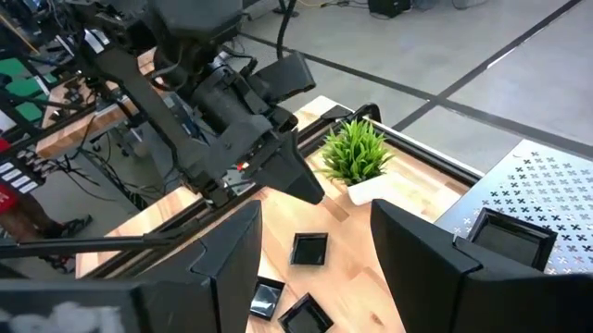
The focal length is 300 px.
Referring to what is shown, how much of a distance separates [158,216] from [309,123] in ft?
1.448

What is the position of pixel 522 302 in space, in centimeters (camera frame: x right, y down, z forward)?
(3.6, 2.2, 4.7)

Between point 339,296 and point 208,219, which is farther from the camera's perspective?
point 208,219

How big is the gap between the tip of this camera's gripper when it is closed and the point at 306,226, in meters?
0.479

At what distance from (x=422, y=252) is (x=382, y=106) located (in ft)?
7.318

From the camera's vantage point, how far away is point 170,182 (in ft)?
6.507

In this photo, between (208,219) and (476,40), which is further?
(476,40)

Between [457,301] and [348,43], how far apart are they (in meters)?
3.350

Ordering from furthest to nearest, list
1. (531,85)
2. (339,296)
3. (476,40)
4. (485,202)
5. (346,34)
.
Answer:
(346,34) > (476,40) > (531,85) > (339,296) > (485,202)

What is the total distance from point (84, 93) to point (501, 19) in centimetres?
314.1

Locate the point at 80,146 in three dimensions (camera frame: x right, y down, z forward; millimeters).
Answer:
(-987, -80, 1377)

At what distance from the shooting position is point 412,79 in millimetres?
2314

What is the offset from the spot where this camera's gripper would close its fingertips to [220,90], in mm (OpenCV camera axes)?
(-77, -85, 161)

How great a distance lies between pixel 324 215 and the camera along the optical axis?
1.911 feet

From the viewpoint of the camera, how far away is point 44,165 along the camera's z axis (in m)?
1.418

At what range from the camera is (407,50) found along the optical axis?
2.654m

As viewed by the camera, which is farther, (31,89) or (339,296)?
(31,89)

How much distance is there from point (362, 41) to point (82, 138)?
261.7 cm

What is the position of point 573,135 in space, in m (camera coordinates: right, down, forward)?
(1.422, -0.145, 1.530)

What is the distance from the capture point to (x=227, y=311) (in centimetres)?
6.6

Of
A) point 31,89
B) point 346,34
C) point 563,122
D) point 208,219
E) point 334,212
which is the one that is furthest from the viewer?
point 346,34

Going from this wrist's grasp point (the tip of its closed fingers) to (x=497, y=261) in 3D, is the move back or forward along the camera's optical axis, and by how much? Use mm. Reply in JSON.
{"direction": "back", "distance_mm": 44}

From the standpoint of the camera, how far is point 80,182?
156.9 centimetres

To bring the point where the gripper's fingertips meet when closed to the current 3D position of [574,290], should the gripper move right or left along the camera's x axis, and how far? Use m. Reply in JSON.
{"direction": "right", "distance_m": 0.026}

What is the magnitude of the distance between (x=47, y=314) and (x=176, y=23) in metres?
0.209

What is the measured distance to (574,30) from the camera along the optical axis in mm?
2124

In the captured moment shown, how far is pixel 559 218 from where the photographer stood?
0.970 ft
